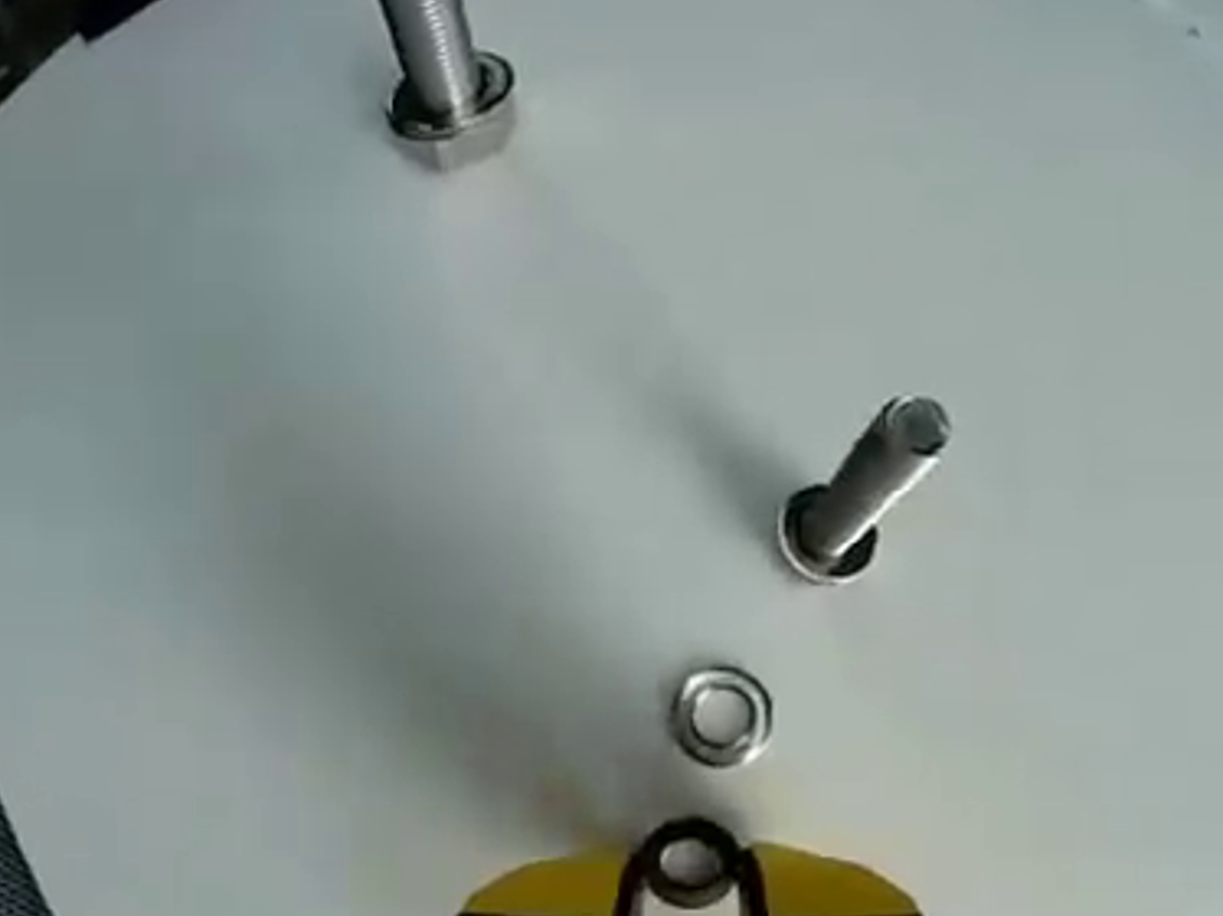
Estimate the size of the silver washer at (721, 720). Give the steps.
Real size ≈ 1.9 cm
Endpoints: (721, 665), (721, 767)
Size in the image = 767 − 665 = 102 px
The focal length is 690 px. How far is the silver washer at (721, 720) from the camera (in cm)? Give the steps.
Distance = focal length × real size / size in the image = 690 × 1.9 / 102 = 12.9 cm
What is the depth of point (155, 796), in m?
0.118
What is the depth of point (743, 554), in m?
0.133
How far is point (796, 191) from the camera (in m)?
0.156
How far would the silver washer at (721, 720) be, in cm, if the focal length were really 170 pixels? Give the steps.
Distance = focal length × real size / size in the image = 170 × 1.9 / 102 = 3.2 cm
